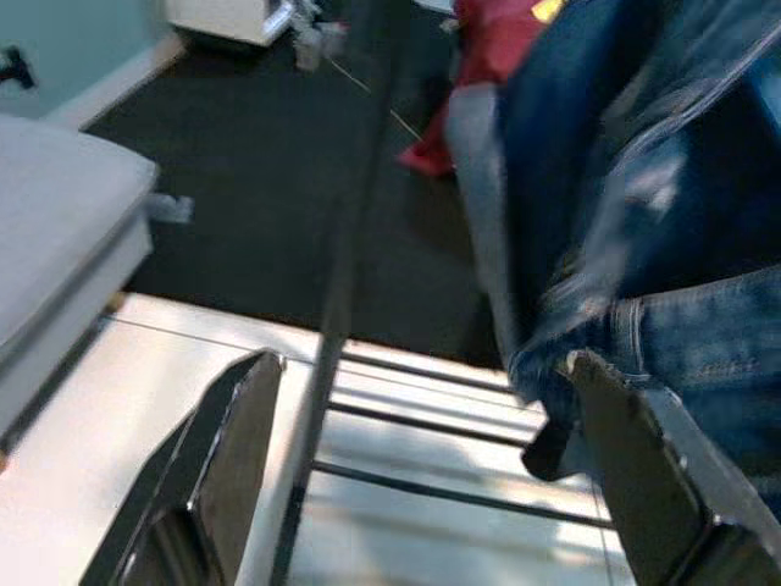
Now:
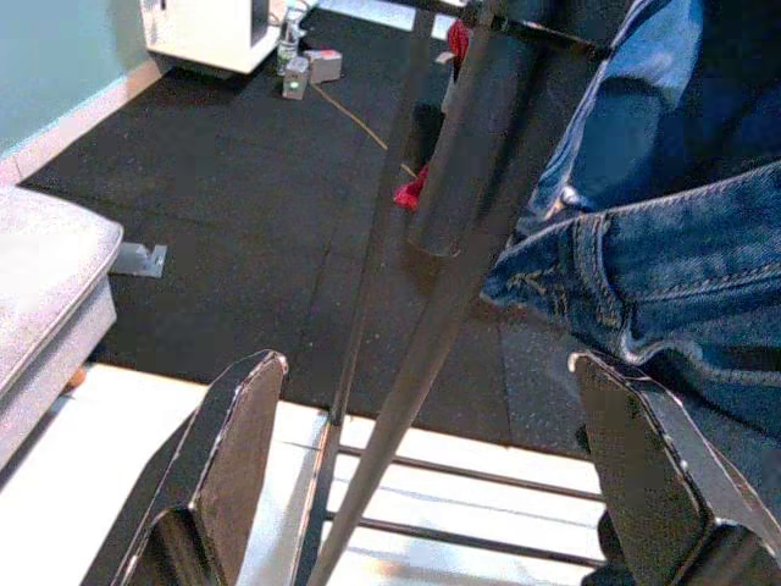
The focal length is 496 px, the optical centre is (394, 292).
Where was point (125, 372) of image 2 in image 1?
[156, 299]
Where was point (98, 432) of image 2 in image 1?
[135, 346]
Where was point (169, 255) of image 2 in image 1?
[192, 206]
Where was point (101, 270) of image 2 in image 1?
[138, 196]
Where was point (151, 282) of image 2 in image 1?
[179, 228]
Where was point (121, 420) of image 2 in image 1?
[154, 337]
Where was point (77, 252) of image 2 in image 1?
[117, 180]
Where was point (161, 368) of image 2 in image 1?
[188, 296]
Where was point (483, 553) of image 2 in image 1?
[468, 452]
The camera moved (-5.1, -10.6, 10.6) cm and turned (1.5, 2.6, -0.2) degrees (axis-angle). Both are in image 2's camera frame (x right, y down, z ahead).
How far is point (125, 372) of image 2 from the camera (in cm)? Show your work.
In image 1: (156, 299)
Lens distortion: small
With the camera's turn undone = (156, 299) rotated by (-1.5, -2.6, 0.2) degrees = (127, 311)
Disparity in y = 311 - 372 = -61 px
Pixels from centre = 311 - 292 = 19 px
Depth = (focal length × move down - pixels from centre × move ahead) / disparity = (496 × (-10.6) - 19 × 10.6) / (-61) = (-5257.6 - 201.4) / (-61) = -5459 / (-61) = 89.5 cm
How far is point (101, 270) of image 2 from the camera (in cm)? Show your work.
In image 1: (138, 196)
Lens distortion: small
With the camera's turn undone = (138, 196) rotated by (-1.5, -2.6, 0.2) degrees = (110, 206)
Disparity in y = 206 - 270 = -64 px
Pixels from centre = 206 - 292 = -86 px
Depth = (focal length × move down - pixels from centre × move ahead) / disparity = (496 × (-10.6) - (-86) × 10.6) / (-64) = (-5257.6 - (-911.6)) / (-64) = -4346 / (-64) = 67.9 cm
